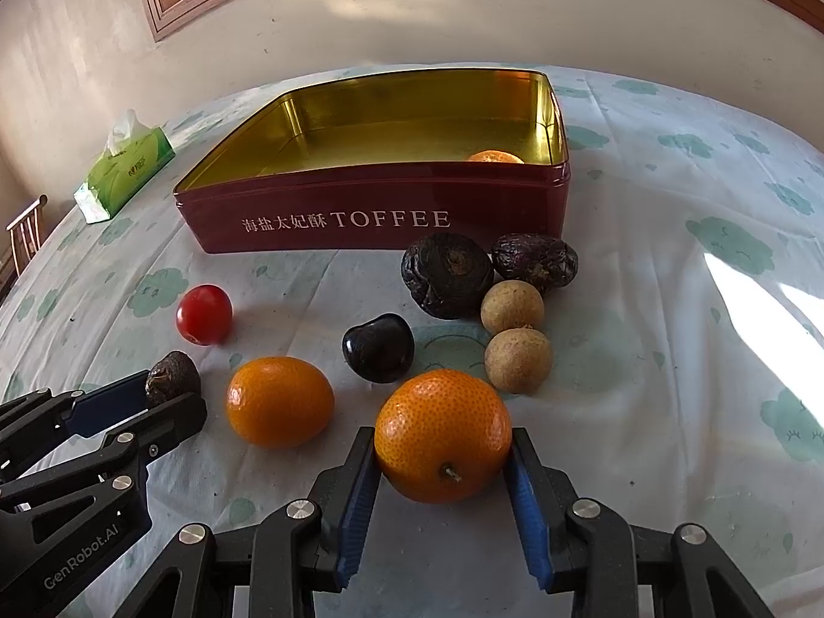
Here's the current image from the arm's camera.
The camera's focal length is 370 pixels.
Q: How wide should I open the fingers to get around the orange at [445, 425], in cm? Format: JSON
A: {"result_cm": 4.0}
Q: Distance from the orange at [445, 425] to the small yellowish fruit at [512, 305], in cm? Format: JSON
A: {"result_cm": 6.0}
